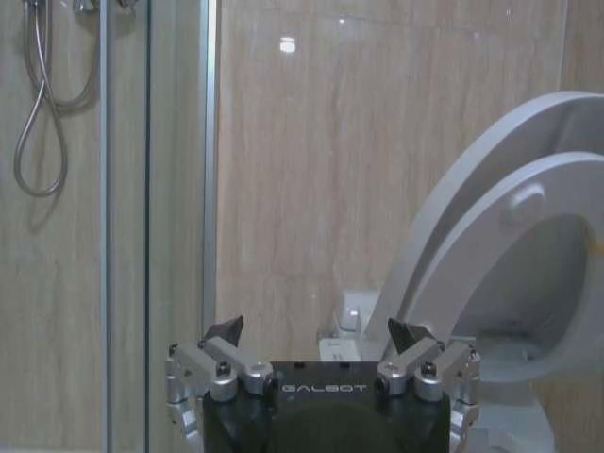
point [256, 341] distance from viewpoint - 87.5 cm.
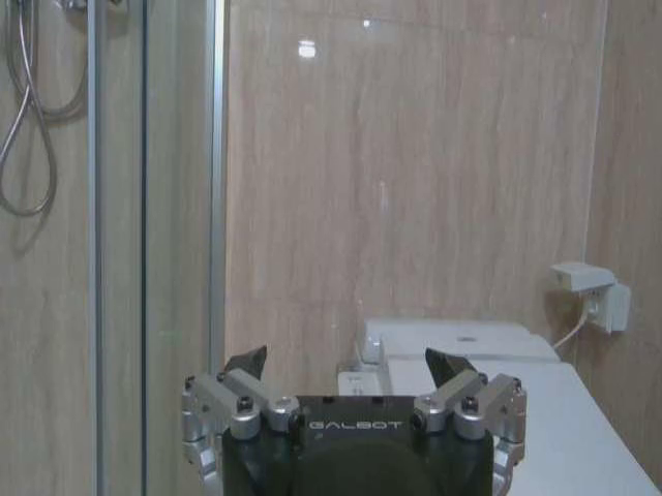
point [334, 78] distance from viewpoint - 89.9 cm.
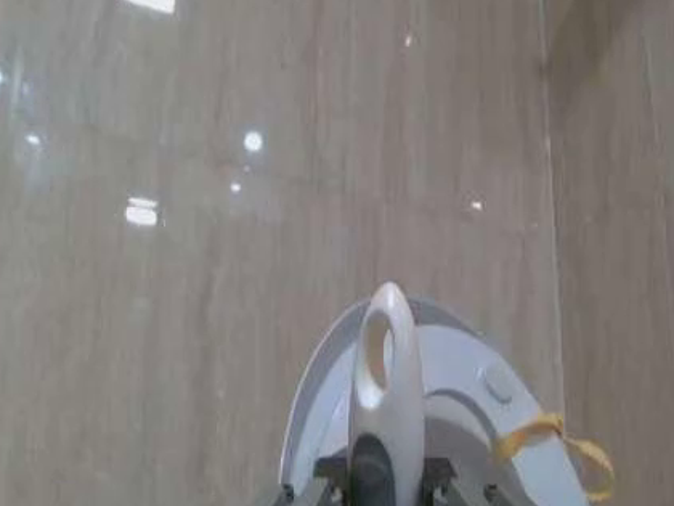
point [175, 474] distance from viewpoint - 72.0 cm.
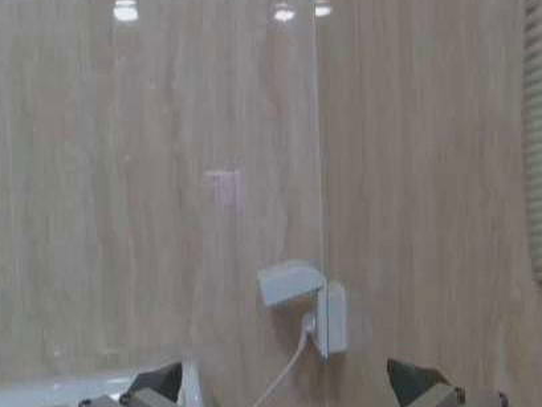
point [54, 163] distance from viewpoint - 74.1 cm.
